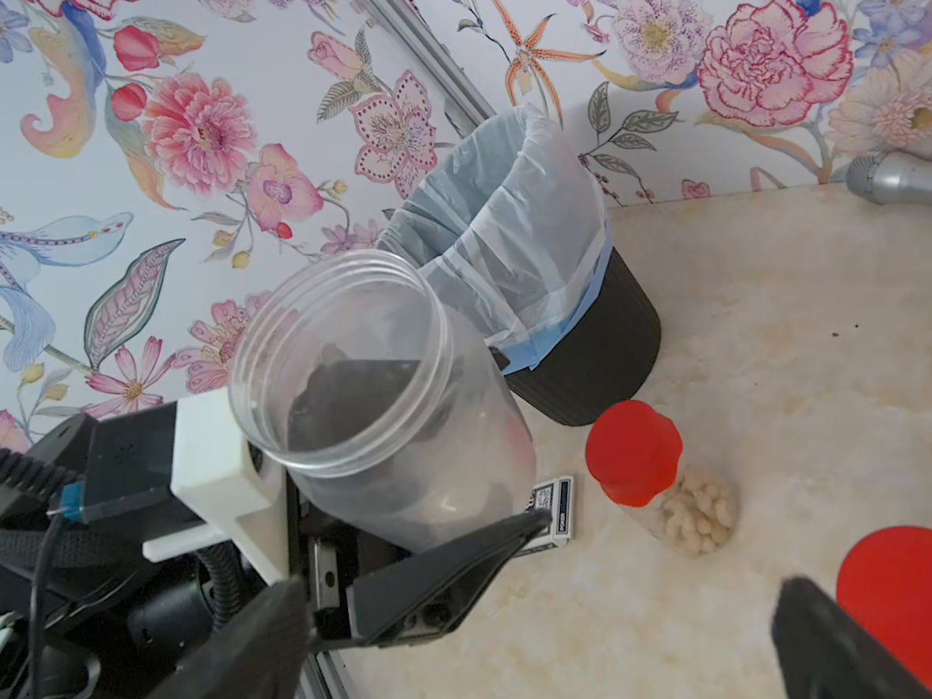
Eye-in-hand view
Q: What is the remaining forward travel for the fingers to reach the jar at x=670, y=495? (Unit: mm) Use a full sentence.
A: Projected onto the approach axis, the distance from the fingertips to the jar at x=670, y=495 comes to 230mm.
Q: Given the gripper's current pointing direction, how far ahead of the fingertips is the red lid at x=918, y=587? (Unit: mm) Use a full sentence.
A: Ignoring sideways offset, the red lid at x=918, y=587 is ahead of the fingertips along the gripper's axis by 96mm.
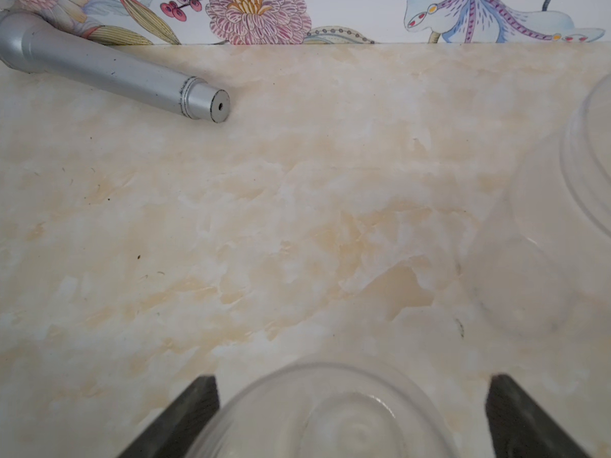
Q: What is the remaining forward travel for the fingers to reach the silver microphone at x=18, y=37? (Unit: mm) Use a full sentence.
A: Projected onto the approach axis, the distance from the fingertips to the silver microphone comes to 246mm.
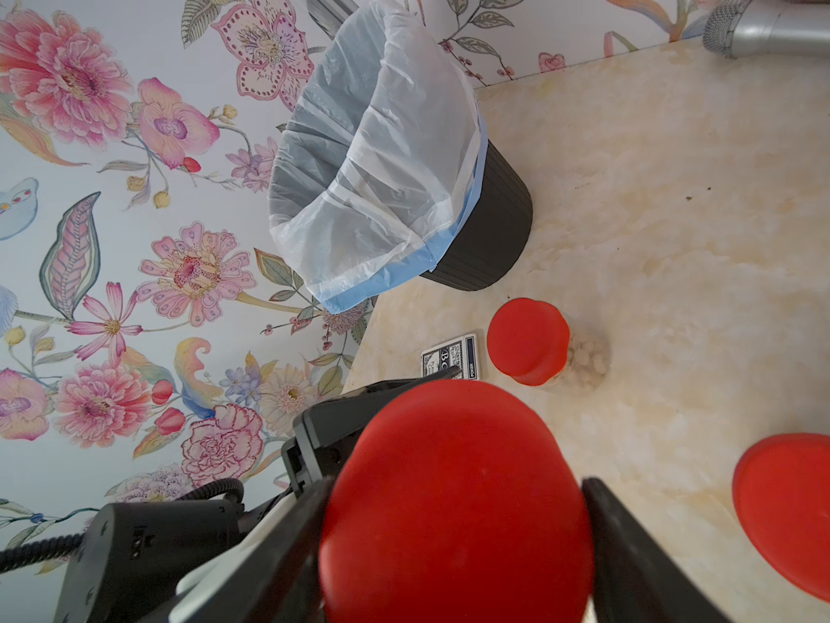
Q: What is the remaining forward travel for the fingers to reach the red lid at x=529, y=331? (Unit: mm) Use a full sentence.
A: Projected onto the approach axis, the distance from the fingertips to the red lid at x=529, y=331 comes to 197mm.
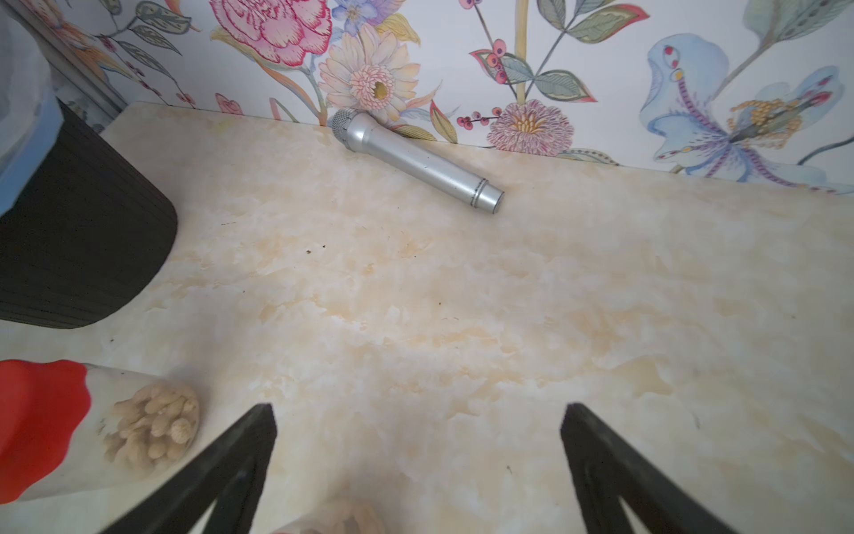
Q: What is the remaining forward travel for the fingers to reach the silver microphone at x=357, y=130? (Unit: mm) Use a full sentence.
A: Projected onto the approach axis, the distance from the fingertips to the silver microphone comes to 323mm.
